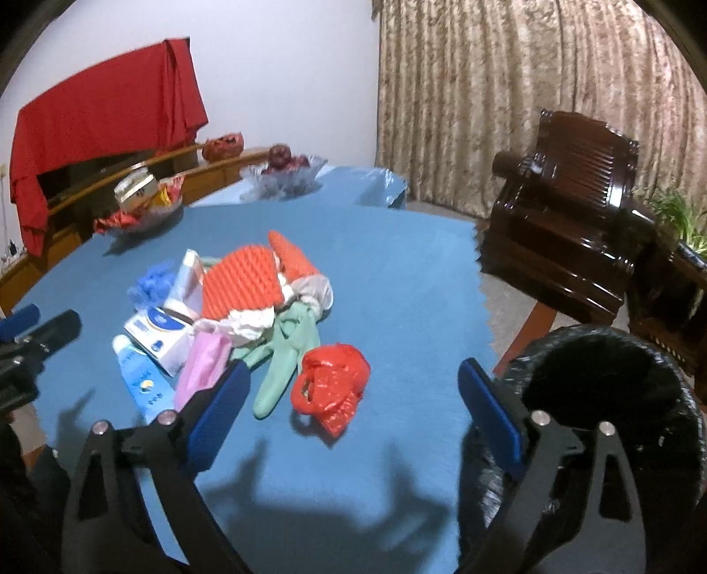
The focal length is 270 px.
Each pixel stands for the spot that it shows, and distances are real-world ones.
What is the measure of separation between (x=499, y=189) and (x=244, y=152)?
1.829 metres

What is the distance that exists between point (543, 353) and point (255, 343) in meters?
0.281

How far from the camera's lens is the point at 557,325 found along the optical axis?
3.082 feet

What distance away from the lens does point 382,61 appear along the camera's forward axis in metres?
1.873

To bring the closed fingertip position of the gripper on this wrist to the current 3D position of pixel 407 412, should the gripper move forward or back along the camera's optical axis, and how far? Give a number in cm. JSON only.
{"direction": "forward", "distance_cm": 7.9}

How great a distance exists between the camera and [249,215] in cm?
58.4

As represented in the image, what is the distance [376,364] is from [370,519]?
0.146 m

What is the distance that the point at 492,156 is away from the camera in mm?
1689

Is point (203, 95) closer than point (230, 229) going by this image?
No

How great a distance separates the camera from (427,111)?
1856mm

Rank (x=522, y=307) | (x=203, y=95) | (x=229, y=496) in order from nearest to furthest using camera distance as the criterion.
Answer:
(x=229, y=496), (x=522, y=307), (x=203, y=95)

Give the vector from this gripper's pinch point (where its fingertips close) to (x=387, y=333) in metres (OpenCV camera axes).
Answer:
(0.034, 0.010, 0.158)

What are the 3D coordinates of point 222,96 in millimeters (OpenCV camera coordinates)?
(-856, -1260, 1269)

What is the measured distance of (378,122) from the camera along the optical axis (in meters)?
2.263

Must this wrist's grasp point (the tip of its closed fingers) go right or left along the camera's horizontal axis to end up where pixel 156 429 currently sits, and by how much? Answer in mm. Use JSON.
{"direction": "left", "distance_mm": 60}

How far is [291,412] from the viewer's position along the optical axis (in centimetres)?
20.9

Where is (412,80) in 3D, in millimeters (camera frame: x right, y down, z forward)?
(495, -1813, 1793)

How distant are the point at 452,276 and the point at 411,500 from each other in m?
0.304

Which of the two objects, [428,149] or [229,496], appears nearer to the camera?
[229,496]

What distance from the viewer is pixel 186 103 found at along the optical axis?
0.936m

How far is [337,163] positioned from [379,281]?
2.156 m

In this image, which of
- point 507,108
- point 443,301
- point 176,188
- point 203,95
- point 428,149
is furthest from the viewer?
point 428,149

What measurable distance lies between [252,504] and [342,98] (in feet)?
8.232

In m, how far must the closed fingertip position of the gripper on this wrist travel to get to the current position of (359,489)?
0.109

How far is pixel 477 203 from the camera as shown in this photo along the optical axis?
196.0cm

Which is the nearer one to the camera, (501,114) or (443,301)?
(443,301)

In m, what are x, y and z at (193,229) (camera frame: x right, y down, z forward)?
(-0.385, -0.144, 0.555)
